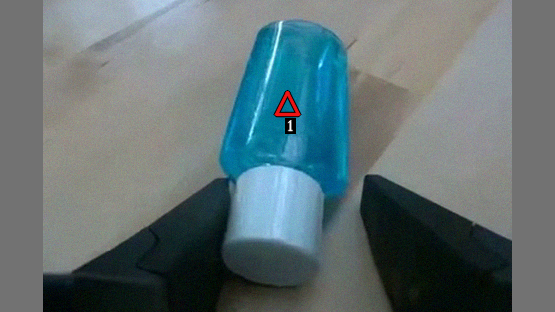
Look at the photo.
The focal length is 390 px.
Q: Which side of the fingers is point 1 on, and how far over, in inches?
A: left by 0.2
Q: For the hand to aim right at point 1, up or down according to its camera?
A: up
